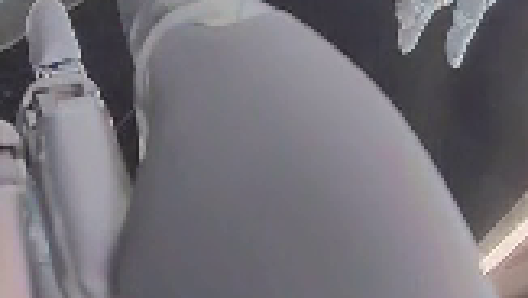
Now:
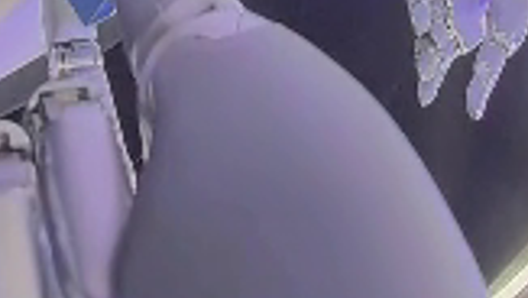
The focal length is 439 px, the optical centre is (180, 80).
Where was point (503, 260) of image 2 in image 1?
[486, 225]
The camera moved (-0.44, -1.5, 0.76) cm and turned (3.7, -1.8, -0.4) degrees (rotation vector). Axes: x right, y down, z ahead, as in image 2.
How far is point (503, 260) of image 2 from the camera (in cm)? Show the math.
In image 1: (486, 225)
Lens distortion: too large to triangulate
Depth ≈ 109.2 cm
